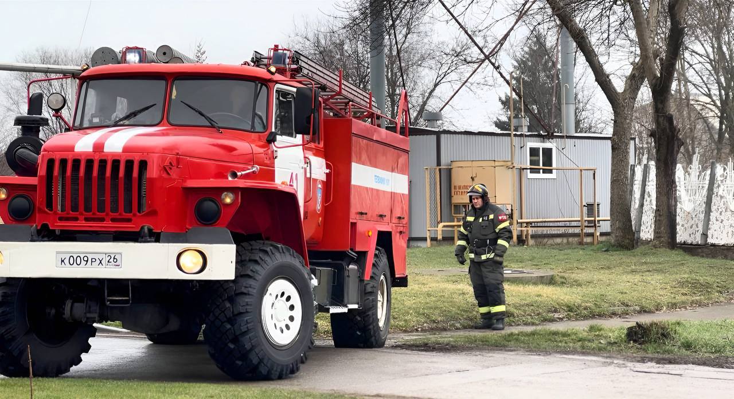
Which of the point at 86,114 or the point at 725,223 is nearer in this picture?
the point at 86,114

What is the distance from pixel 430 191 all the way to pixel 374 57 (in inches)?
387

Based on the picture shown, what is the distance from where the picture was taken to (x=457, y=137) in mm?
29234

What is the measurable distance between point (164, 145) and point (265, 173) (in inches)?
43.5

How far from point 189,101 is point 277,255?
164cm

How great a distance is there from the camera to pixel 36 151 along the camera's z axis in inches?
339

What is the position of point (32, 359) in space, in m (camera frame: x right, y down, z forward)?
(-2.66, 1.27, 7.77)

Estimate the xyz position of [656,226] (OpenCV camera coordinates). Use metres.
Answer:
(7.18, 0.66, 24.14)

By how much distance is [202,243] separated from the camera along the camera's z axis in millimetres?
7145

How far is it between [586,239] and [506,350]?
21500mm

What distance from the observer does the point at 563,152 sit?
30781mm

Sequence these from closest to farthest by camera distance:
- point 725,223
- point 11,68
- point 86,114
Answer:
point 86,114 → point 11,68 → point 725,223

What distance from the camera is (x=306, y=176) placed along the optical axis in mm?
9125

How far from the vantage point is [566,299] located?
1488cm

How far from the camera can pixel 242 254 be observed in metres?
7.66

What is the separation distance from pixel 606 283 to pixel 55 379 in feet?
38.7

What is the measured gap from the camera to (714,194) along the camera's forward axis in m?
23.6

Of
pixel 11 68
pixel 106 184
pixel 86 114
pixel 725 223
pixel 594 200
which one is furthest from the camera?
pixel 594 200

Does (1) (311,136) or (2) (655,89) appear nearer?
(1) (311,136)

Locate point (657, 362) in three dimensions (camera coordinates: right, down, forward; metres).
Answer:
(2.65, 1.49, 8.89)

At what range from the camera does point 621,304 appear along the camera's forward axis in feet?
49.8

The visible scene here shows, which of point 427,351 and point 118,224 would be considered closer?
point 118,224

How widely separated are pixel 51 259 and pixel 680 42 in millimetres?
18881
